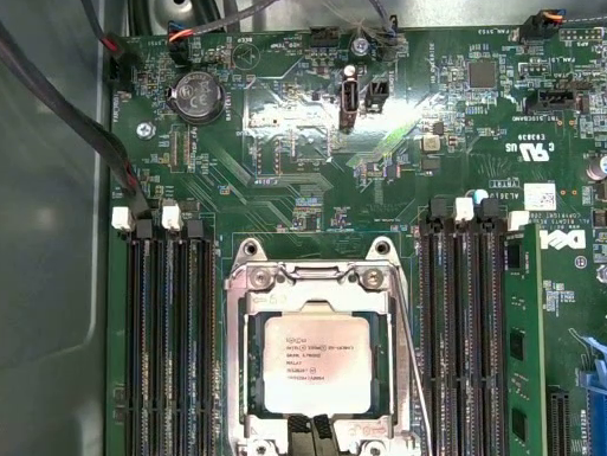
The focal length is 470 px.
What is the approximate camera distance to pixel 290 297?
19.0cm

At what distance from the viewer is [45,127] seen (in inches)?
6.32

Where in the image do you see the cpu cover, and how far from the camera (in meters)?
(239,358), 0.193 meters

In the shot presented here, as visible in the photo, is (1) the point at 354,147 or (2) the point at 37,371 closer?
(2) the point at 37,371

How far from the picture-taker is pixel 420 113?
20.2 cm

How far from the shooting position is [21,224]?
0.483ft

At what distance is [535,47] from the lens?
20.3 cm

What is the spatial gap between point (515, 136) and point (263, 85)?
11.0cm

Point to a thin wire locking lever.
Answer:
(412,348)

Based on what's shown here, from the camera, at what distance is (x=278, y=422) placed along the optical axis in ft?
0.598

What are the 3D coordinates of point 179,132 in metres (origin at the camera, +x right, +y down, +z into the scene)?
(-0.054, -0.042, 0.204)

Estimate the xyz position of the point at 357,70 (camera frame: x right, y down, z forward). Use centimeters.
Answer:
(2.3, -6.8, 20.4)

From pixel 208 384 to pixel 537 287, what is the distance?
132mm

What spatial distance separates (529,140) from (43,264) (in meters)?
0.196

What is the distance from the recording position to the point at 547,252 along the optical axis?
0.196 meters

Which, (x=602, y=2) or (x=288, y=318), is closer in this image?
(x=288, y=318)

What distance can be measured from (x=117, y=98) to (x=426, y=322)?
0.165 m

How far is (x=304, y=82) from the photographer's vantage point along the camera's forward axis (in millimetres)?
205

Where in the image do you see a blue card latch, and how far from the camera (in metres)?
(600,370), 0.180 metres
